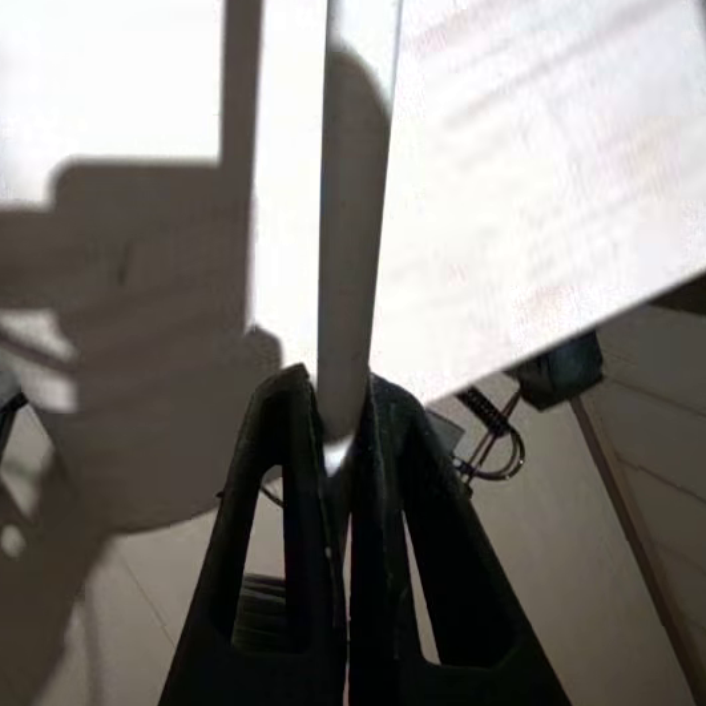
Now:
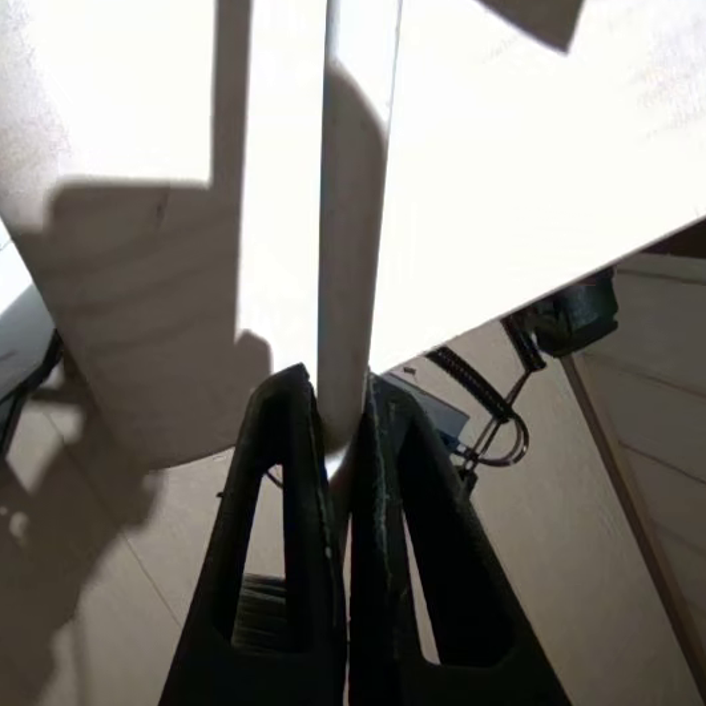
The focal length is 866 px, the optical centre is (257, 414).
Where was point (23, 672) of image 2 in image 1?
[14, 686]
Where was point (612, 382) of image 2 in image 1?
[610, 397]
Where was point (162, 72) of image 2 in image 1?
[122, 135]
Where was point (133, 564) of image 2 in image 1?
[125, 579]
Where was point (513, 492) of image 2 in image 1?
[510, 508]
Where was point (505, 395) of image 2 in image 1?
[501, 408]
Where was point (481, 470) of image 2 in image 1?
[477, 483]
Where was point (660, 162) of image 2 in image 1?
[644, 222]
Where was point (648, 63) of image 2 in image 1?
[631, 120]
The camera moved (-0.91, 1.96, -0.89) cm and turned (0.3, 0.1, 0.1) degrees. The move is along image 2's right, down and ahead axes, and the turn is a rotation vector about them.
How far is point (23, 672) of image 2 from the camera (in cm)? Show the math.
Match in image 1: (14, 686)
Lens distortion: small
With the camera's turn undone = (14, 686) rotated by (-0.3, -0.1, -0.1) degrees = (12, 692)
Parallax in y = 692 - 672 = 20 px
Pixels from centre = 692 - 414 = 278 px
Depth = (focal length · move down - pixels from centre · move ahead) / parallax = (866 · 1.96 - 278 · (-0.89)) / 20 = (1697.36 - (-247.42)) / 20 = 1944.78 / 20 = 97.2 cm
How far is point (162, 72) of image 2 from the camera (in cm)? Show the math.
Match in image 1: (122, 135)
Lens distortion: small
With the camera's turn undone = (122, 135) rotated by (-0.3, -0.1, -0.1) degrees = (120, 140)
Parallax in y = 140 - 72 = 68 px
Pixels from centre = 140 - 414 = -274 px
Depth = (focal length · move down - pixels from centre · move ahead) / parallax = (866 · 1.96 - (-274) · (-0.89)) / 68 = (1697.36 - 243.86) / 68 = 1453.5 / 68 = 21.4 cm
